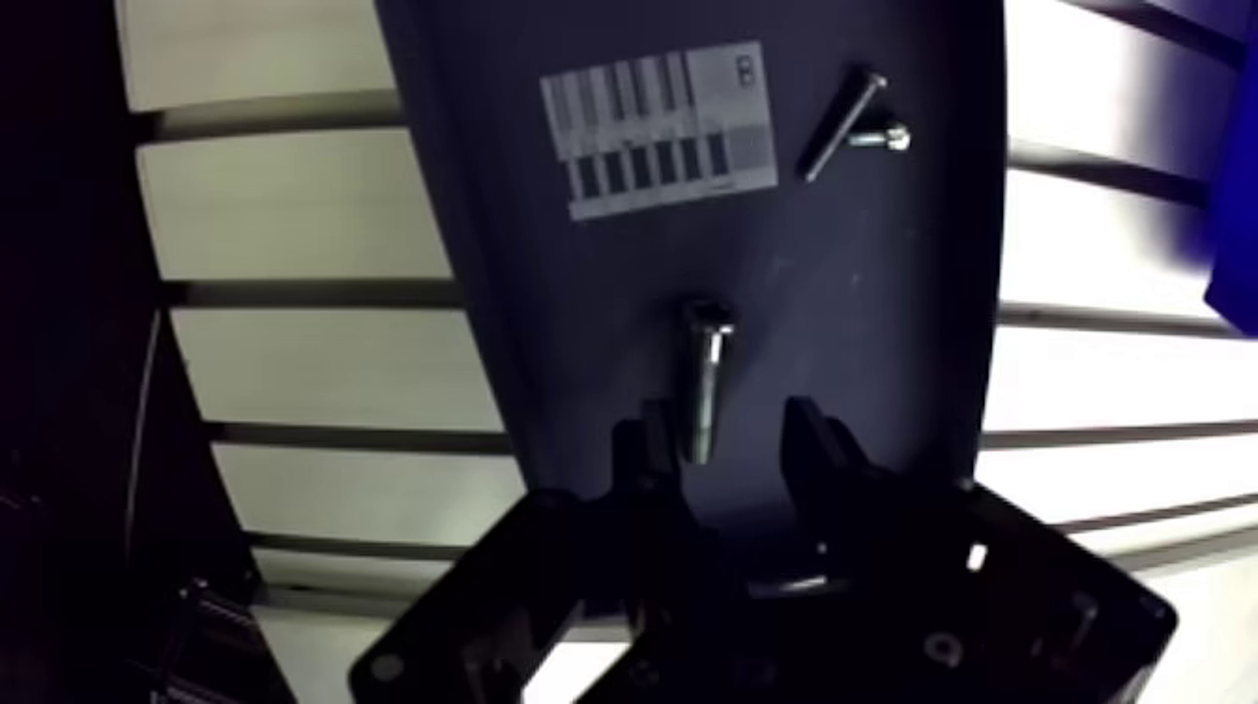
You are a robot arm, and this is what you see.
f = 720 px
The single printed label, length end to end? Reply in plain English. The overall length of the single printed label works out to 5.1cm.
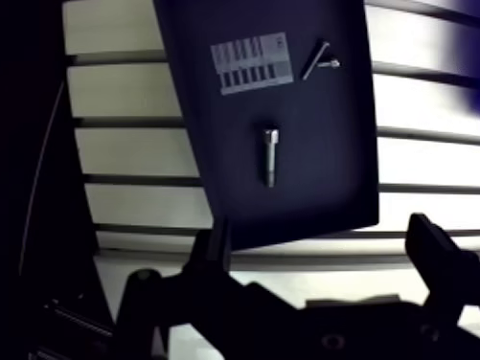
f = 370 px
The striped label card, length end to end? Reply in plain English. The overall length of the striped label card works out to 5.1cm.
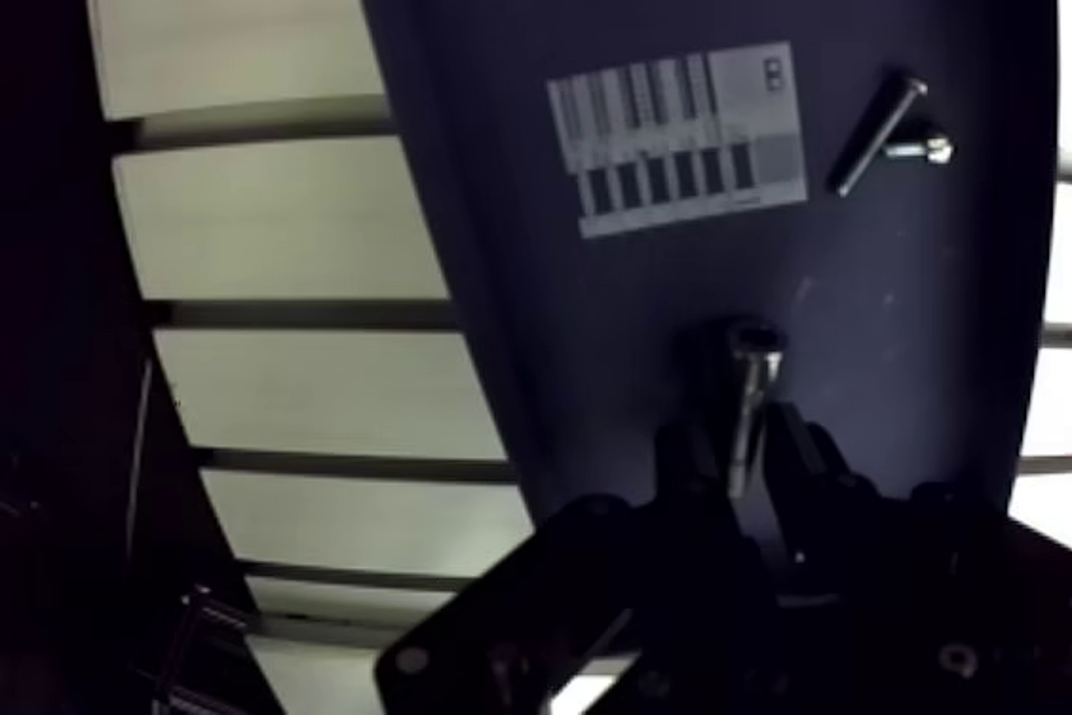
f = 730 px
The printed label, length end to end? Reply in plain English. The overall length of the printed label works out to 5.1cm.
